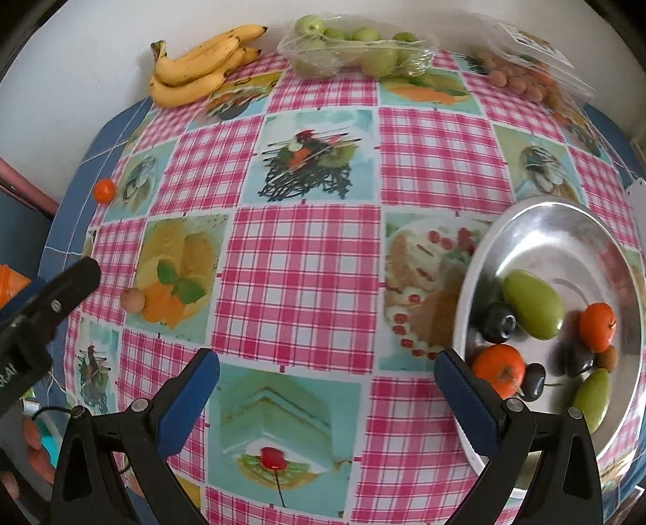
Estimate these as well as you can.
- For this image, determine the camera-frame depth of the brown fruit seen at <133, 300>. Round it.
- 18 centimetres.
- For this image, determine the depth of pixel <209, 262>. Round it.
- 20 centimetres.
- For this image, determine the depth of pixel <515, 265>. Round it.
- 15 centimetres.
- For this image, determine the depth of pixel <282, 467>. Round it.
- 14 centimetres.
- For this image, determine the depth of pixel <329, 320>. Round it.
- 17 centimetres.
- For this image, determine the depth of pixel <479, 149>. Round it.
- 19 centimetres.
